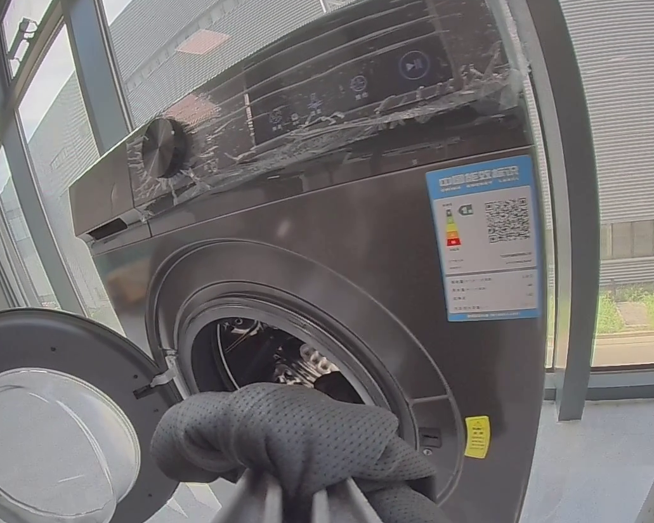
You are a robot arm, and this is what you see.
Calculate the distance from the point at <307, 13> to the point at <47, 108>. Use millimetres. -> 1841 mm.
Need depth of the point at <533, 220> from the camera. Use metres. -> 0.195 m.
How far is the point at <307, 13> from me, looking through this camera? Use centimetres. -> 80.8 cm.
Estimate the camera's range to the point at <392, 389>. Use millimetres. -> 300 mm.
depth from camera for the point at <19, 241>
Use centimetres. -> 237.1 cm.
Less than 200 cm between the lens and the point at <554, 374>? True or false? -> True.
